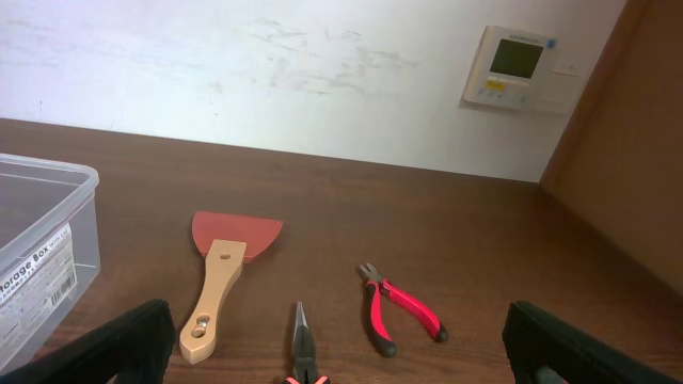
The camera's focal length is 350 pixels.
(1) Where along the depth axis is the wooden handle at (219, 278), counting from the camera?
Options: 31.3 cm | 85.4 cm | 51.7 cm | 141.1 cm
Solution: 31.3 cm
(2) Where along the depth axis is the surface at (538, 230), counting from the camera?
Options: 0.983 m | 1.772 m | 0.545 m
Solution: 0.545 m
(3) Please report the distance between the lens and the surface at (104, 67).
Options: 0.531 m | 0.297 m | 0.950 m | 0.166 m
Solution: 0.531 m
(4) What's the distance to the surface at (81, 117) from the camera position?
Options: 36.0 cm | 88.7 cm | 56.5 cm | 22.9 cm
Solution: 56.5 cm
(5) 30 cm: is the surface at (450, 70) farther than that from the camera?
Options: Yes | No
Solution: Yes
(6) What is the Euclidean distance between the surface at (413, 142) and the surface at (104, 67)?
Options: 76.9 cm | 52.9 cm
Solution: 52.9 cm
